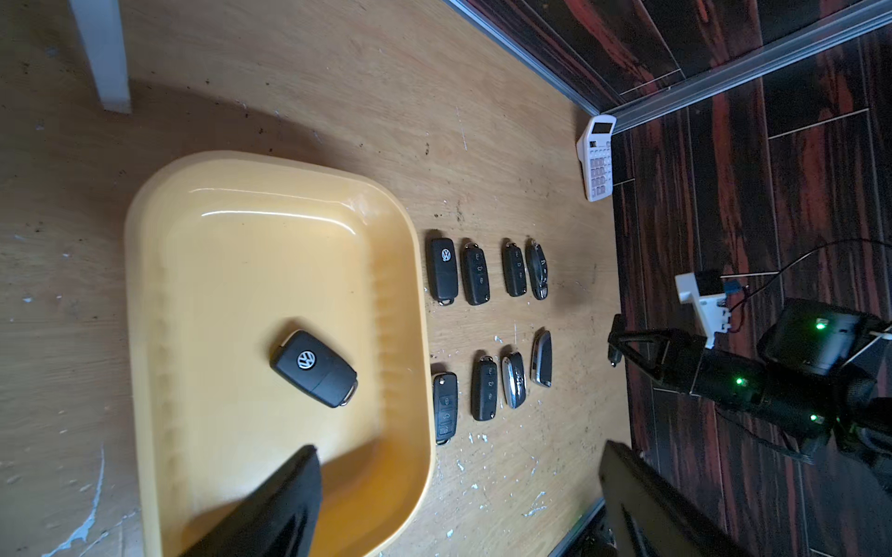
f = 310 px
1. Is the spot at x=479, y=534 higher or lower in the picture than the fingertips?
lower
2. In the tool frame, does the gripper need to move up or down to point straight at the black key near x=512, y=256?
down
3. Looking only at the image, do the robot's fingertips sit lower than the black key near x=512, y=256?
yes
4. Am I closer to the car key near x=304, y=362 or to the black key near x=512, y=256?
car key
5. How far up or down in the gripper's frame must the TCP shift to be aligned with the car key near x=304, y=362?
0.068 m down
